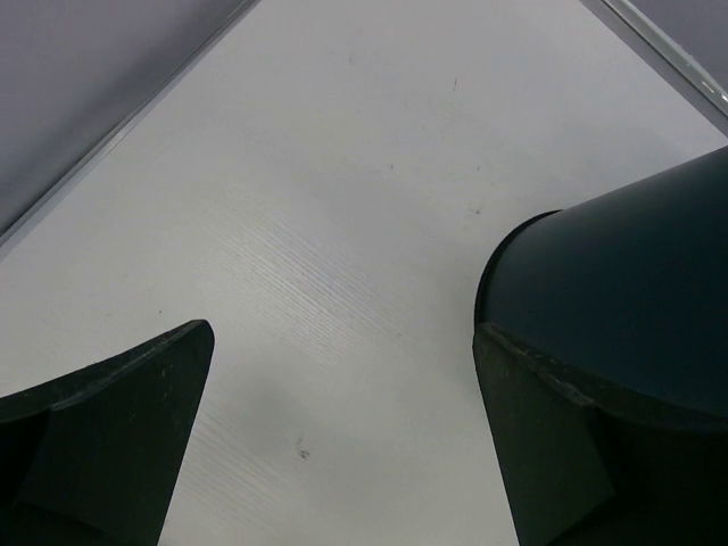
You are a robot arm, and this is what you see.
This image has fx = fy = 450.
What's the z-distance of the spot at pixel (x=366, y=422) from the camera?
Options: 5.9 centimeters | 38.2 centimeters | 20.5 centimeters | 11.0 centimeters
38.2 centimeters
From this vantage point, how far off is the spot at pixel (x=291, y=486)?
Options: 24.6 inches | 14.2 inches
14.2 inches
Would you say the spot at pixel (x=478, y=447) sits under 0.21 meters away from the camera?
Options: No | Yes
No
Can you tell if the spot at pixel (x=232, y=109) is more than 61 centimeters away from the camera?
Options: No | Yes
No
